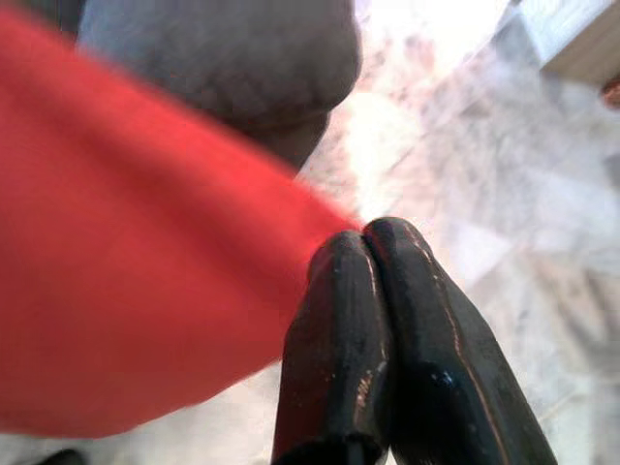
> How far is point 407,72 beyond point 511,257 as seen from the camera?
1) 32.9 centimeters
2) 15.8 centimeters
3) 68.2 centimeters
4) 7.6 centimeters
2
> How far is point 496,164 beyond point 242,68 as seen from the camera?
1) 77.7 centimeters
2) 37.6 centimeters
1
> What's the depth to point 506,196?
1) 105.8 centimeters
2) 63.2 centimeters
1
